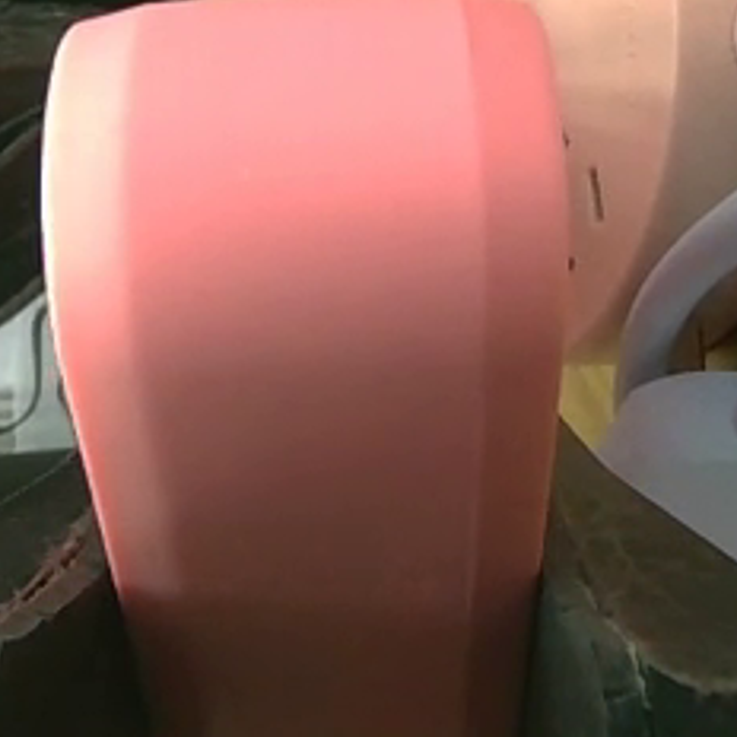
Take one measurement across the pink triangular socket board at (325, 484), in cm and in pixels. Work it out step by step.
Real size ≈ 3.0 cm
Edges: (93, 484), (547, 484)
Size in the image = 547 - 93 = 454 px
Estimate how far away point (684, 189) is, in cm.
17.7
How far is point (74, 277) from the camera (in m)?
0.075
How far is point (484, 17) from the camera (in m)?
0.081
